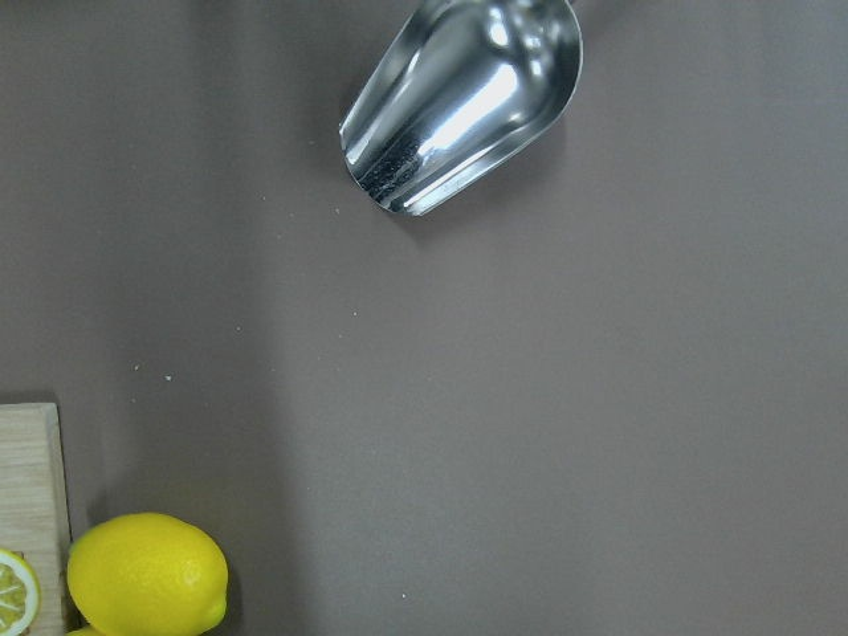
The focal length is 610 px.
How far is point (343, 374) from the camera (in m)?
0.37
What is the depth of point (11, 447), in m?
0.35
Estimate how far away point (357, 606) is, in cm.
38.3
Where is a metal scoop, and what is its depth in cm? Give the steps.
Location: (463, 101)
Opposite edges: (401, 29), (522, 150)
Size in pixels = √((522 − 401)² + (150 − 29)²) = 171 px
True size ≈ 9.4 cm
Distance = focal length × true size / size in pixels = 610 × 9.4 / 171 = 33.5 cm
